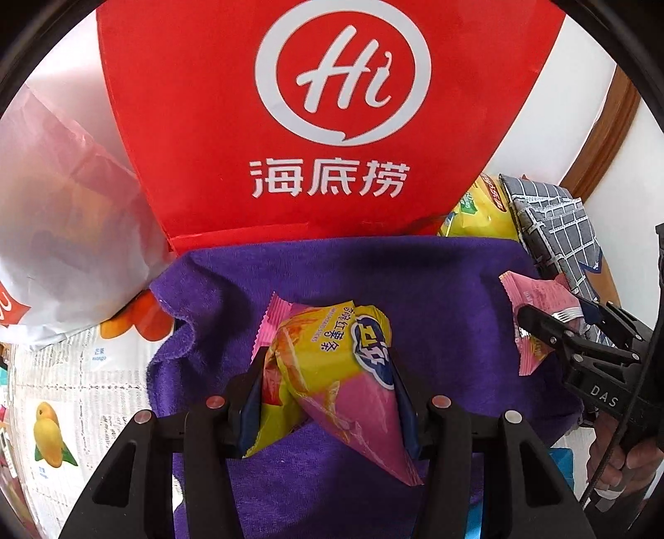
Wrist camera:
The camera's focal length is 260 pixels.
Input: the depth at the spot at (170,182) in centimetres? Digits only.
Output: 11.4
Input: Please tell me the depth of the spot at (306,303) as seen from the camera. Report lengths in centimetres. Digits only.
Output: 18.9
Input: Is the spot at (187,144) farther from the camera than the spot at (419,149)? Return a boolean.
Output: false
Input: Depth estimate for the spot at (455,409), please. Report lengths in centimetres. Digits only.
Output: 6.6
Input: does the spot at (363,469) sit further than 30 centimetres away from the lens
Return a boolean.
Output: false
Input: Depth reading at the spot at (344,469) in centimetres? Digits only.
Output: 13.4
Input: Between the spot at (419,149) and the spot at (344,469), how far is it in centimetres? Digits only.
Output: 20.3
